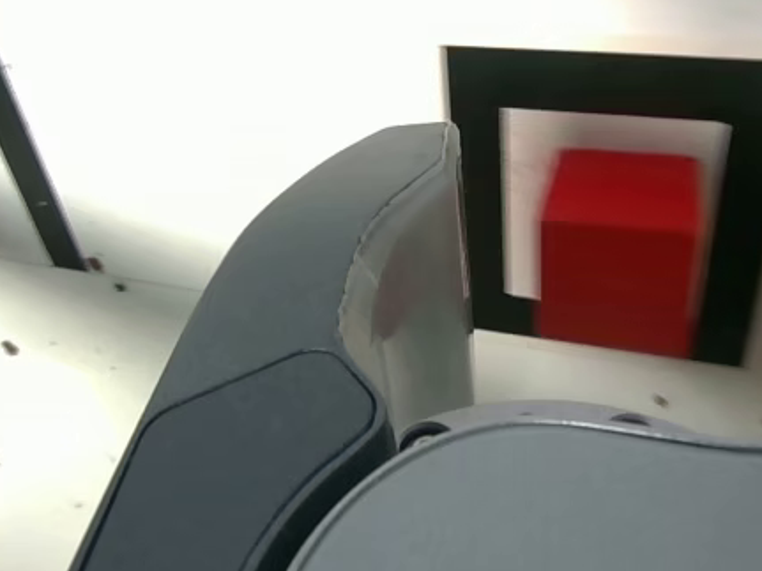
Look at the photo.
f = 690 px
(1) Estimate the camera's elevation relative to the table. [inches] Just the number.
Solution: 7.1
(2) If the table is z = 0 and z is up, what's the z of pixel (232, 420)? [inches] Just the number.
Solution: 5.6
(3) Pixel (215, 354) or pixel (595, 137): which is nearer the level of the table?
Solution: pixel (595, 137)
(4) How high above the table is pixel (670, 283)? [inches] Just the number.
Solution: 1.5
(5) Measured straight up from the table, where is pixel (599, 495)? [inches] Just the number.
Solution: 5.7
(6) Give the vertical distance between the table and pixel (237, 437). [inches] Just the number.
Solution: 5.7
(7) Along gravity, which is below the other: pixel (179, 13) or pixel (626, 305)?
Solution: pixel (179, 13)
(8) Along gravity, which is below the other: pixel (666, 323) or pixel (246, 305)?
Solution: pixel (666, 323)
